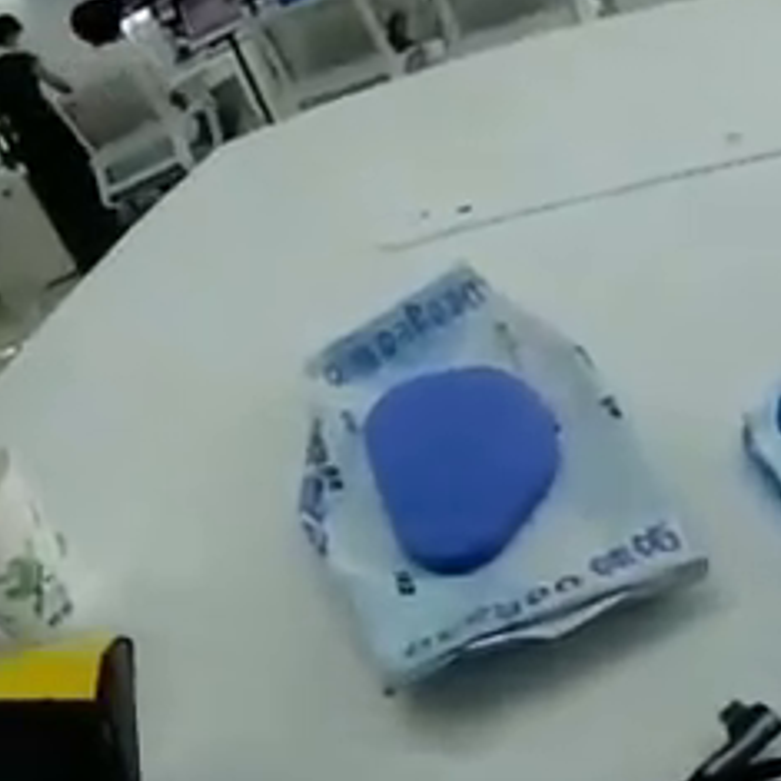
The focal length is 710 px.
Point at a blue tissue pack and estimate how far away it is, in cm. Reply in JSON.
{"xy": [490, 510], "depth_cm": 24.6}
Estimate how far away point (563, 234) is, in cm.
42.1
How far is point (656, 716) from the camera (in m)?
0.172
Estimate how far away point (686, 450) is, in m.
0.251
